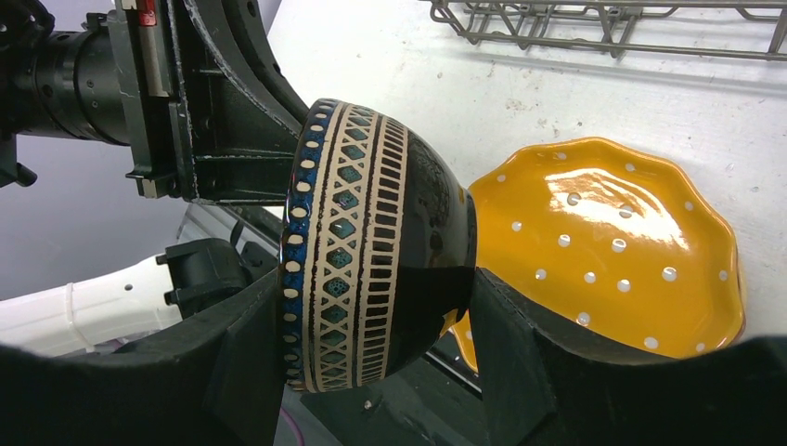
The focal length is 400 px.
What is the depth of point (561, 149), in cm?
29.8
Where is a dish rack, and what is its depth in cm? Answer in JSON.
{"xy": [561, 23], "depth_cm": 37.8}
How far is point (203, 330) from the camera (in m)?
0.084
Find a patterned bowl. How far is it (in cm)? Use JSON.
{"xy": [378, 251], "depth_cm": 11.2}
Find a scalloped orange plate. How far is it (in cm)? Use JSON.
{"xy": [605, 239], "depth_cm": 28.2}
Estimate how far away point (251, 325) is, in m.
0.095
